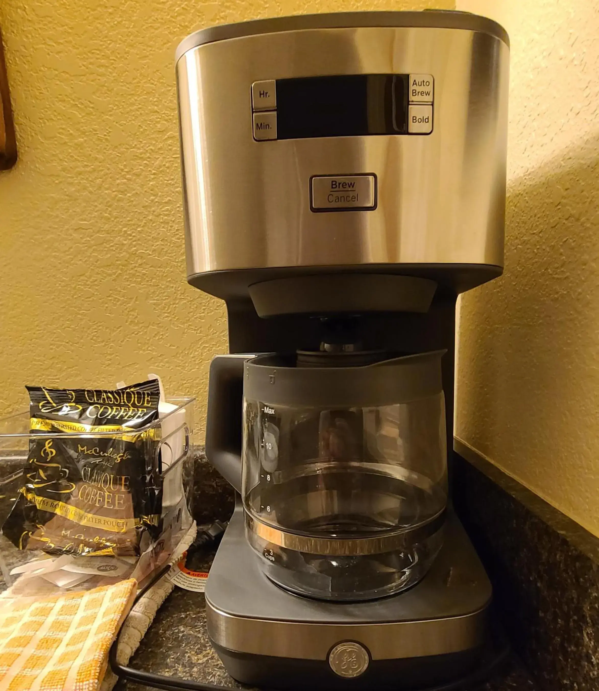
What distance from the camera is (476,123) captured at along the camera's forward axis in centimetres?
35

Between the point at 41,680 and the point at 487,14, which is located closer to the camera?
the point at 41,680

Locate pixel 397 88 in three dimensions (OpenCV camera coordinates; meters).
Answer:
(0.07, -0.18, 0.34)

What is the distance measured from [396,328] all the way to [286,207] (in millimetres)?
245

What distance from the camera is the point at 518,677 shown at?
41cm

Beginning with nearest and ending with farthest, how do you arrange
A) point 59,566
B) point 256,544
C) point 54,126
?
point 256,544 < point 59,566 < point 54,126

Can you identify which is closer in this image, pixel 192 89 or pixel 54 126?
pixel 192 89

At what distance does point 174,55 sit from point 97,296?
14.0 inches

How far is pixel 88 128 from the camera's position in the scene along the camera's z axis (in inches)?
27.1

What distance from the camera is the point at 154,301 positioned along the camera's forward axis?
2.34ft

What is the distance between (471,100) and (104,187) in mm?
535

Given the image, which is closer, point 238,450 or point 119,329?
point 238,450

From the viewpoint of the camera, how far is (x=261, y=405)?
1.50ft

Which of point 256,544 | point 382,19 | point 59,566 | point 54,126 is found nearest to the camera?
point 382,19

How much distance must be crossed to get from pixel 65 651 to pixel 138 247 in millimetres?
498

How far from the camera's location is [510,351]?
50cm

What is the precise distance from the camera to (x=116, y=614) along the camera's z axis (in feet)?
1.47

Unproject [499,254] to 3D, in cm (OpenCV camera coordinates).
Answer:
(16, -7, 38)

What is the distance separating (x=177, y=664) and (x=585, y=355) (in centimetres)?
43

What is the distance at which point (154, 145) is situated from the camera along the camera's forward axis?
2.26ft

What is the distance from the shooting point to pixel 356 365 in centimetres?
41

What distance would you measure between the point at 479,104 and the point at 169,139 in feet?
1.56

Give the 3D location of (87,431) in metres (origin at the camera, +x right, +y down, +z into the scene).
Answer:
(-0.24, 0.10, 0.56)
